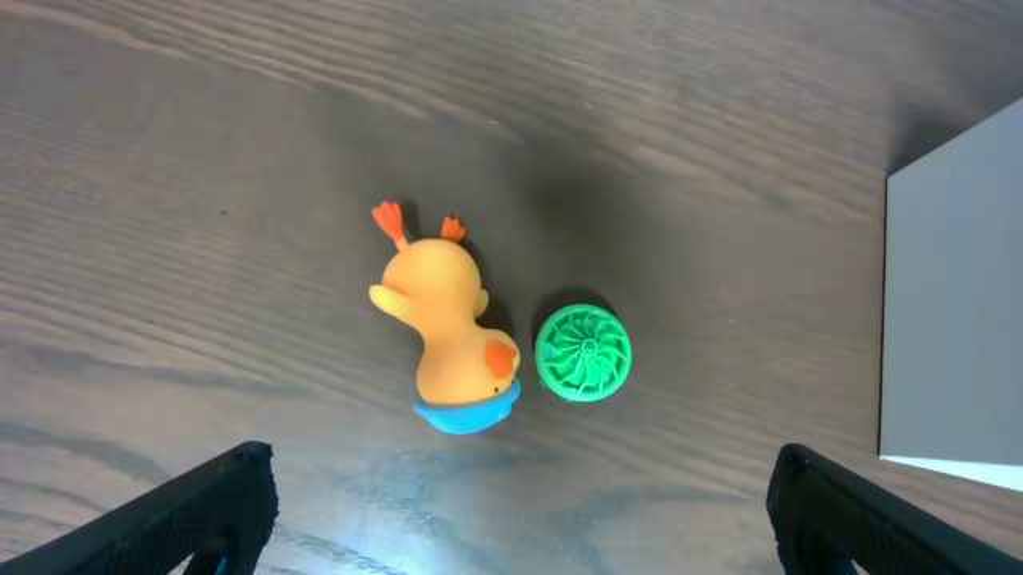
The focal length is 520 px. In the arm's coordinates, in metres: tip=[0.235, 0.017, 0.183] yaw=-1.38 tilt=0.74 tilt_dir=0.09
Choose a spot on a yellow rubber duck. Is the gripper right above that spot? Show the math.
Yellow rubber duck: pixel (449, 339)
Going straight down, the gripper lands at: (477, 450)
Offset right in the picture ≈ -0.016 m
Offset up in the picture ≈ 0.052 m
Picture right, in the arm's axes = (cos(yaw), sin(yaw)) = (cos(-1.38), sin(-1.38)) = (0.190, -0.982)
Picture up, in the arm's axes = (-sin(yaw), cos(yaw)) = (0.982, 0.190)
Move = offset right × picture right + offset up × picture up = -0.016 × (0.190, -0.982) + 0.052 × (0.982, 0.190) = (0.048, 0.026) m
New position = tip + move = (0.235, 0.017) + (0.048, 0.026) = (0.283, 0.043) m
Distance to move = √(0.048² + 0.026²) = 0.055 m
Lined up (within 0.02 m)? 0.055 ≥ 0.02, so no
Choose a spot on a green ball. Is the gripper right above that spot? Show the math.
Green ball: pixel (584, 352)
Going straight down, the gripper lands at: (477, 450)
Offset right in the picture ≈ 0.053 m
Offset up in the picture ≈ 0.051 m
Picture right, in the arm's axes = (cos(yaw), sin(yaw)) = (cos(-1.38), sin(-1.38)) = (0.190, -0.982)
Picture up, in the arm's axes = (-sin(yaw), cos(yaw)) = (0.982, 0.190)
Move = offset right × picture right + offset up × picture up = 0.053 × (0.190, -0.982) + 0.051 × (0.982, 0.190) = (0.060, -0.042) m
New position = tip + move = (0.235, 0.017) + (0.060, -0.042) = (0.295, -0.025) m
Distance to move = √(0.060² + (-0.042)²) = 0.073 m
Lined up (within 0.02 m)? 0.073 ≥ 0.02, so no
